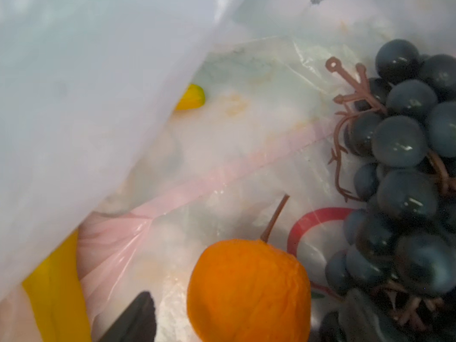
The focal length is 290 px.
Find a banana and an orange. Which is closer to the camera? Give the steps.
Banana: pixel (55, 303), depth ≈ 12.7 cm
Orange: pixel (249, 311), depth ≈ 10.4 cm
Depths: 10.4 < 12.7
Answer: orange
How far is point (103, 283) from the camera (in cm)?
15.7
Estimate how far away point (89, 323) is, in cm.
15.6
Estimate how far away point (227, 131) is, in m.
0.159
